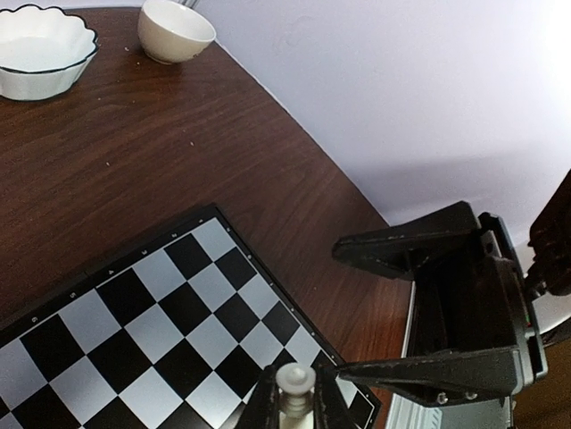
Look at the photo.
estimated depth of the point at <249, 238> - 30.7cm
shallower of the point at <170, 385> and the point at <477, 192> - the point at <170, 385>
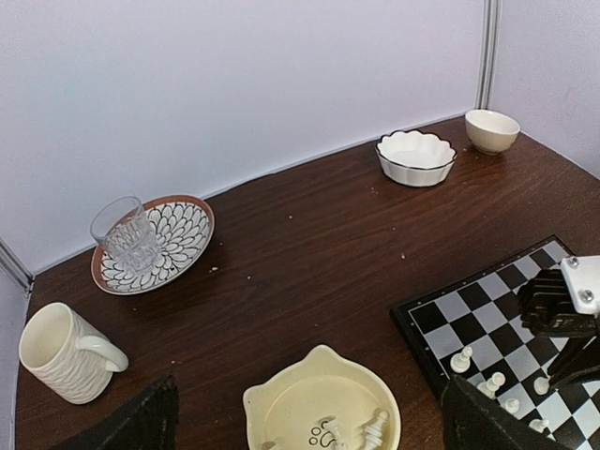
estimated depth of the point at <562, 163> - 51.8cm
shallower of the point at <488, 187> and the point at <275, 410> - the point at <275, 410>
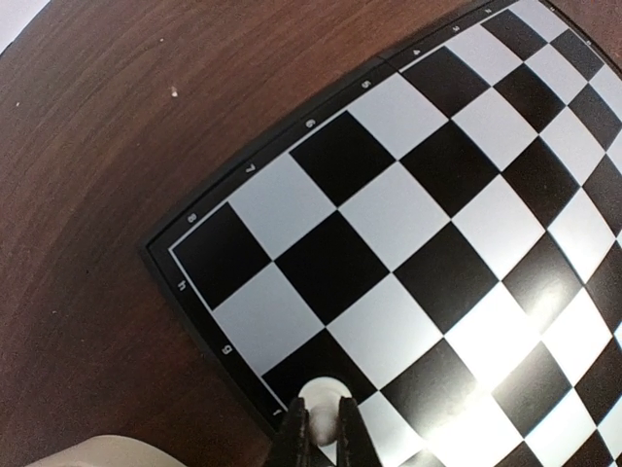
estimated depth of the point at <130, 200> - 15.1cm
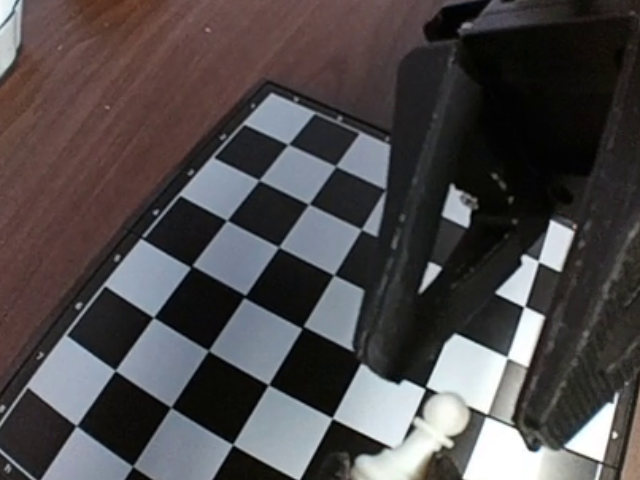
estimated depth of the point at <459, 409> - 9.3cm
